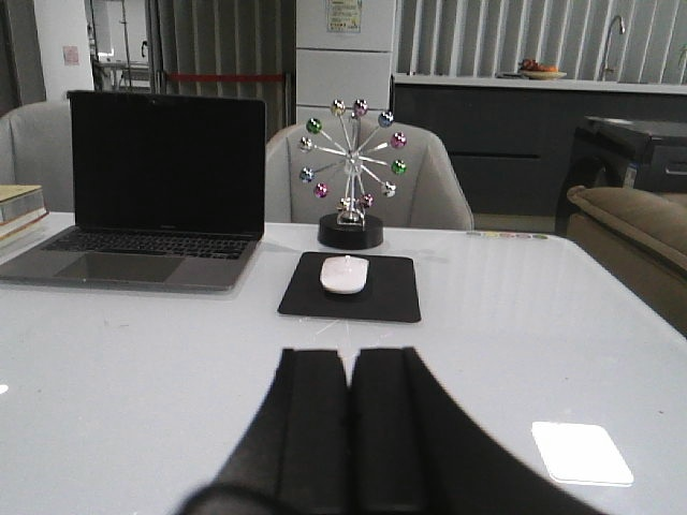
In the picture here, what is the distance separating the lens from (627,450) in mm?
410

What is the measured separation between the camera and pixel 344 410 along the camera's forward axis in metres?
0.093

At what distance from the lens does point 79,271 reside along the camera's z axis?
2.199 feet

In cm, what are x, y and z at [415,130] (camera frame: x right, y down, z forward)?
(15.2, -23.0, 106.1)

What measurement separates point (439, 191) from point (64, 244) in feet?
2.065

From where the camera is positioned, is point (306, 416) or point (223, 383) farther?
point (223, 383)

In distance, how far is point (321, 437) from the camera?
3.32 inches

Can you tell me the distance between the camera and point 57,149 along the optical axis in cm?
120.0

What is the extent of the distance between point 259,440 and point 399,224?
3.175 feet

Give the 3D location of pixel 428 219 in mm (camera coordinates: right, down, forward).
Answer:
(168, -49, 1001)

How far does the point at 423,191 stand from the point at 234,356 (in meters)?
0.604

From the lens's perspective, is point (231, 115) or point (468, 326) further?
point (231, 115)

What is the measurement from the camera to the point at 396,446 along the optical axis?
8.6 cm

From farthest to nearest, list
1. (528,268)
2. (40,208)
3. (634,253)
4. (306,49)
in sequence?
(306,49) > (634,253) > (40,208) > (528,268)

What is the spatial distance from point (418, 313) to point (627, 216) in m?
1.048

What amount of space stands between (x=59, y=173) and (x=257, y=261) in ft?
2.338

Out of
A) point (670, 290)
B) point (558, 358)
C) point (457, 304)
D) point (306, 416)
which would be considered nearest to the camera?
point (306, 416)

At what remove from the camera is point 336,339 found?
549 mm

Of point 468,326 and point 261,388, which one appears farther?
point 468,326

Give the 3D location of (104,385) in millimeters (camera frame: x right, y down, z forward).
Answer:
(-204, 122, 462)

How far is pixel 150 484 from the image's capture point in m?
0.360

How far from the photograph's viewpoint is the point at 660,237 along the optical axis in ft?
4.104

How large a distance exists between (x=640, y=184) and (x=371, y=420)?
1866 millimetres
